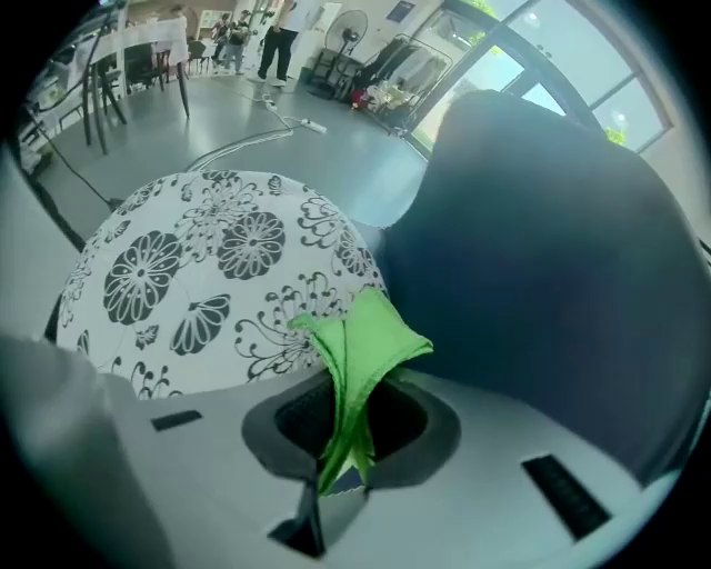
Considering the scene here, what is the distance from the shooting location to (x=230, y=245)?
0.149 metres

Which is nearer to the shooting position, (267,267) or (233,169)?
(267,267)

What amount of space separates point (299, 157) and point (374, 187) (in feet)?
1.887

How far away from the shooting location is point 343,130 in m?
1.350

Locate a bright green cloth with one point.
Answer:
[361,346]

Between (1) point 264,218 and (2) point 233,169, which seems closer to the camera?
(1) point 264,218

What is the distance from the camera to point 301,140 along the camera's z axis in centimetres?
97.5

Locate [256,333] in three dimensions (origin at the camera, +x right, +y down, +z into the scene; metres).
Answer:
(-0.089, 0.047, 0.134)

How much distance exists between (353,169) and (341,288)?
126.1 centimetres

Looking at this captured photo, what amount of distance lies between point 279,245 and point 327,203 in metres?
0.089

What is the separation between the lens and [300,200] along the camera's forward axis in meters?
0.195

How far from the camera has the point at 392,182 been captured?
132.7 cm

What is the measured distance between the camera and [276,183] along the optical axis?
0.189m

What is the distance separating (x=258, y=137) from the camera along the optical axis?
0.793 meters

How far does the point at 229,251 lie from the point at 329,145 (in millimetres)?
1434

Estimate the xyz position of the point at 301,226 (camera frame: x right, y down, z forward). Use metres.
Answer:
(-0.061, -0.064, 0.182)

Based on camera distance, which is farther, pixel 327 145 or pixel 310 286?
pixel 327 145

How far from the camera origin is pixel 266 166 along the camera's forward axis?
0.748m
